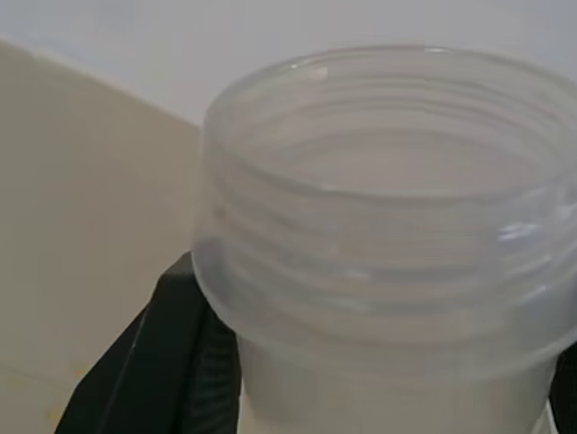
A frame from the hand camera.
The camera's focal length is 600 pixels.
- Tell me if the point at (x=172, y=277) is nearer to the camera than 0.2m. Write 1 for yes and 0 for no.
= 1
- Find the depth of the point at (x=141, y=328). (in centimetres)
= 7.0
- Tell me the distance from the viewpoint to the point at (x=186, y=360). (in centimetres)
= 6.5
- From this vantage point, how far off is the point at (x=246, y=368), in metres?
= 0.076
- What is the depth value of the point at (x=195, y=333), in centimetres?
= 6.8
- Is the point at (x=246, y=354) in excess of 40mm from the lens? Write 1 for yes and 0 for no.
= 1
